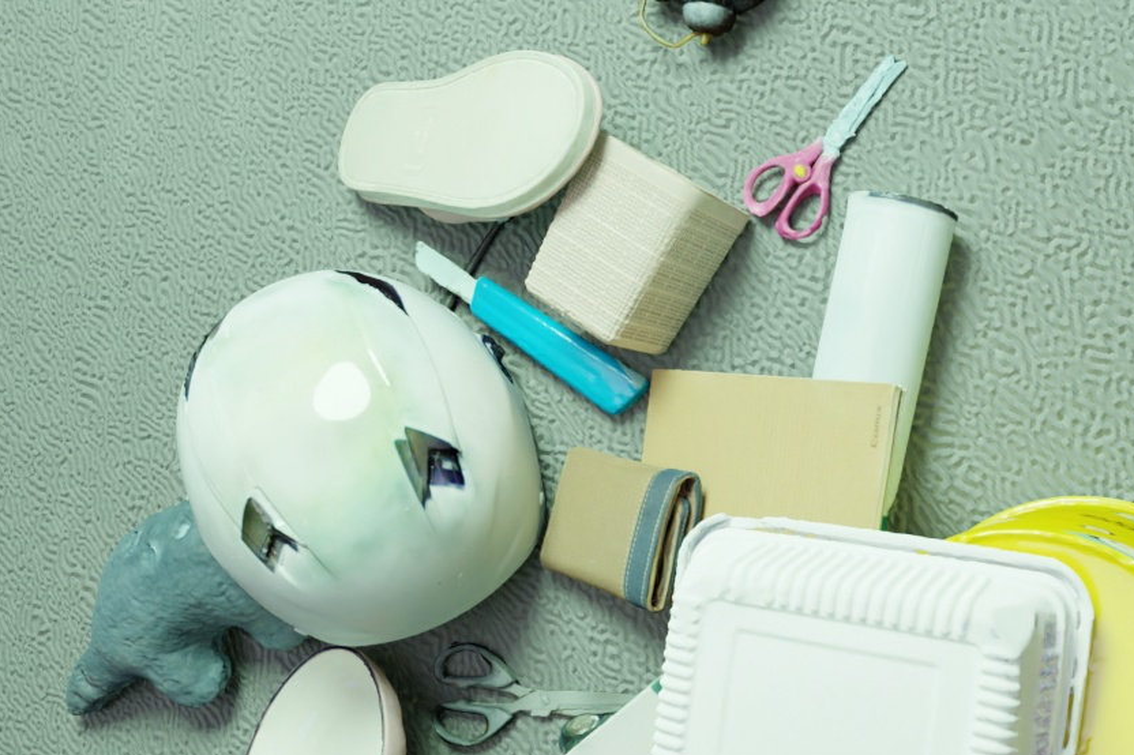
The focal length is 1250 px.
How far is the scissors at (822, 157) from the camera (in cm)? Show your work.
Opposite edges: (888, 56), (789, 240)
Real size across the line of sight ≈ 13.2 cm
Apparent size = sqrt((888 - 789)^2 + (240 - 56)^2) = 209 px
Distance = focal length * real size / apparent size = 1250 * 13.2 / 209 = 78.9 cm
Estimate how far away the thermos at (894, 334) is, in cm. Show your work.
Opposite edges: (948, 209), (883, 518)
Real size across the line of sight ≈ 18.9 cm
Apparent size = sqrt((948 - 883)^2 + (518 - 209)^2) = 316 px
Distance = focal length * real size / apparent size = 1250 * 18.9 / 316 = 74.8 cm
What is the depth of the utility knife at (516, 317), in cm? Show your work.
Opposite edges: (415, 255), (635, 402)
Real size across the line of sight ≈ 18.0 cm
Apparent size = sqrt((635 - 415)^2 + (402 - 255)^2) = 265 px
Distance = focal length * real size / apparent size = 1250 * 18.0 / 265 = 84.9 cm
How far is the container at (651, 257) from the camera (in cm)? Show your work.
Opposite edges: (677, 172), (583, 332)
Real size across the line of sight ≈ 11.8 cm
Apparent size = sqrt((677 - 583)^2 + (332 - 172)^2) = 186 px
Distance = focal length * real size / apparent size = 1250 * 11.8 / 186 = 79.3 cm
